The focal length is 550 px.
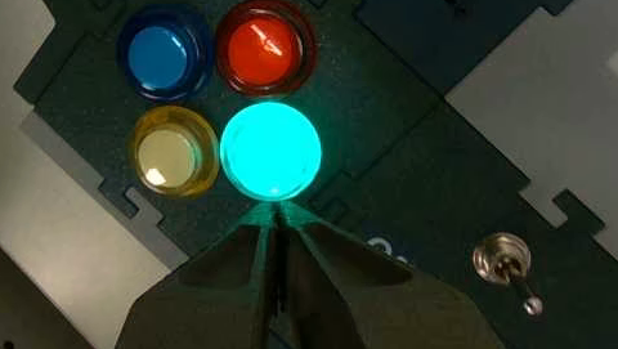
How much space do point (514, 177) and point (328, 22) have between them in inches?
2.92

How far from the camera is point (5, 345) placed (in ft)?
1.48

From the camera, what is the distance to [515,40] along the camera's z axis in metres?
0.16

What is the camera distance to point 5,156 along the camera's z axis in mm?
284

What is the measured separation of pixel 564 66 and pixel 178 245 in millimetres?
138

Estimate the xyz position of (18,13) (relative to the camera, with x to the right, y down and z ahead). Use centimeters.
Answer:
(-14.6, -8.1, 25.5)

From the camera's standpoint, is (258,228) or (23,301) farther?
(23,301)

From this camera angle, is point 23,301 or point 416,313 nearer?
point 416,313

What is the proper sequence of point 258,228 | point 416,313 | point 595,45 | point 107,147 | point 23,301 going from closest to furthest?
point 416,313 < point 258,228 < point 595,45 < point 107,147 < point 23,301

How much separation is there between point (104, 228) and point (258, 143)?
0.15 metres

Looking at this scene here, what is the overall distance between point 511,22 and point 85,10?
13.5 centimetres

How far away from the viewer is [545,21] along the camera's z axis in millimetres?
162

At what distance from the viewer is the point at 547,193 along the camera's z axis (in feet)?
0.58

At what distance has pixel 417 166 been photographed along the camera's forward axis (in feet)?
0.59

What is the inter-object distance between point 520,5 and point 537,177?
5.2cm

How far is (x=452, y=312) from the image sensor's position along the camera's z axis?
0.271ft

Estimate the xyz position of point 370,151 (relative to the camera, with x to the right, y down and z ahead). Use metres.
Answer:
(0.019, -0.008, 0.179)

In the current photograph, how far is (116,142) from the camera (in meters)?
0.19

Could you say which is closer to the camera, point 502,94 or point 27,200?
point 502,94

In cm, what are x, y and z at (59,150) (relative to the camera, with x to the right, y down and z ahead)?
(-9.1, -0.9, 19.2)

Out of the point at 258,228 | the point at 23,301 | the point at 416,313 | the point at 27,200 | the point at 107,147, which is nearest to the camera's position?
the point at 416,313

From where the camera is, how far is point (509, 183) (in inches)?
7.00
